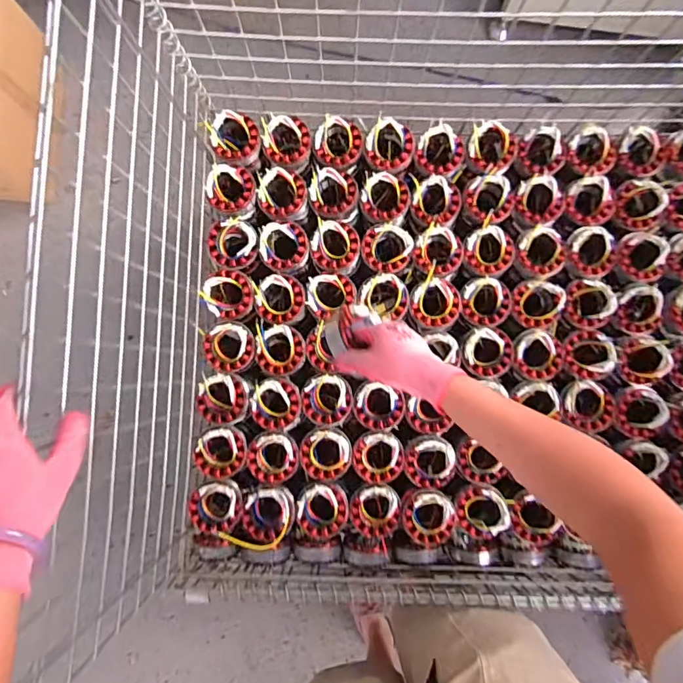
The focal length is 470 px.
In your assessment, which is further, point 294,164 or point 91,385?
point 294,164

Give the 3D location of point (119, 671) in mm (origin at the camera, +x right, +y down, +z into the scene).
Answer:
(-555, 826, 1187)

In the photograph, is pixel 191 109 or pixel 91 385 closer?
pixel 91 385

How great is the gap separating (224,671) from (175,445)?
2.668 feet

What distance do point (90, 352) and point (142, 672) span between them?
109.9cm

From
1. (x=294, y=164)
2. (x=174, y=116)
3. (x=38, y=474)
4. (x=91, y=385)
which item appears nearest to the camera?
(x=38, y=474)

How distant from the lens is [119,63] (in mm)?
526

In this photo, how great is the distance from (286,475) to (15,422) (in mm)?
485

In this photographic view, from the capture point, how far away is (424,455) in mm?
891

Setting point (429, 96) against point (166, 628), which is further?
point (166, 628)

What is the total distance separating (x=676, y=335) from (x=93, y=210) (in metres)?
0.924

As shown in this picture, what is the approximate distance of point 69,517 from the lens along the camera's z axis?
455mm

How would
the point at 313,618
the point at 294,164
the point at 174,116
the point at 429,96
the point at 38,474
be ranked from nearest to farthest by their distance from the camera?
the point at 38,474, the point at 174,116, the point at 429,96, the point at 294,164, the point at 313,618

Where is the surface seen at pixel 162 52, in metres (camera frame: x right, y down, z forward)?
(-0.239, -0.384, 0.631)

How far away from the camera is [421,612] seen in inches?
33.08

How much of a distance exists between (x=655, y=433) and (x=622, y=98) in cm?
55.4

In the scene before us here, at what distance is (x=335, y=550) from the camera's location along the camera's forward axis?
0.831 m

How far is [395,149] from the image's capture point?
868mm

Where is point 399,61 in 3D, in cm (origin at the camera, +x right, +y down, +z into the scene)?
(8.3, -40.0, 67.6)

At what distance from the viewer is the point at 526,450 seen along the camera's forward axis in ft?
1.342

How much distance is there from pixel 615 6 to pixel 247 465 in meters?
0.820

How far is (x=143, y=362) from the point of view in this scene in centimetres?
60.8

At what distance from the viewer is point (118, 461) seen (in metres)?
0.551
